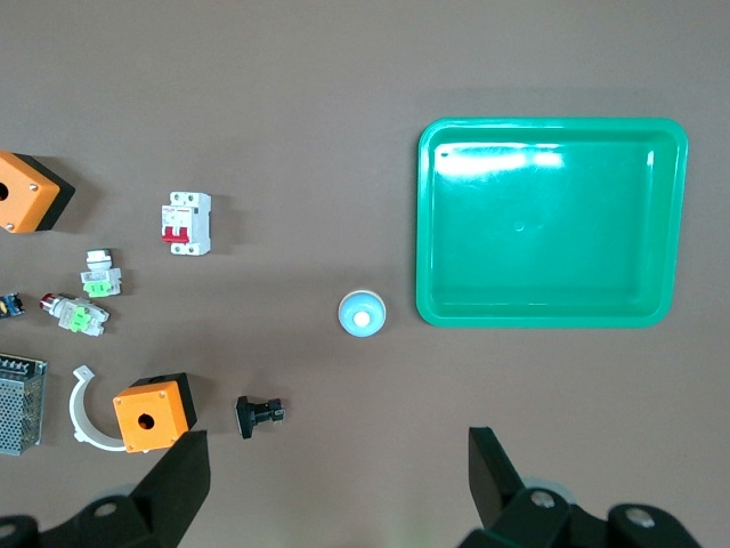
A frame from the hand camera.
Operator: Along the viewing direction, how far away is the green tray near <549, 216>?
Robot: About 577 millimeters.
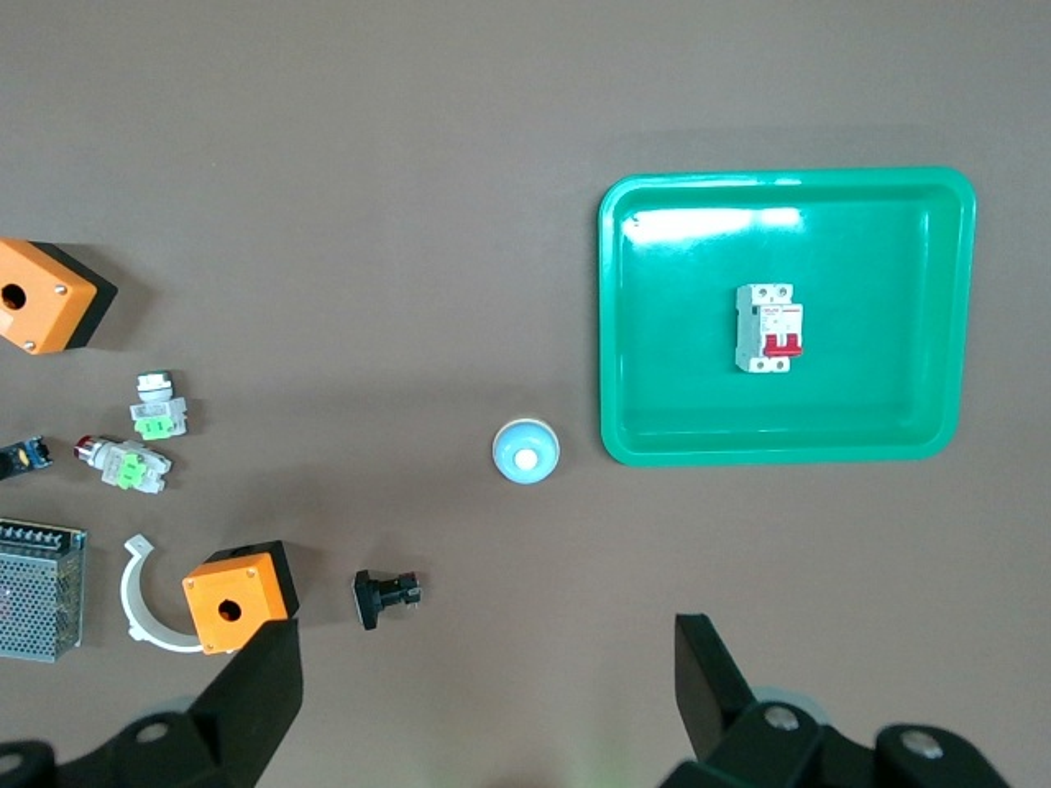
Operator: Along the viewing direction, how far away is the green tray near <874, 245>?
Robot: About 583 millimeters.
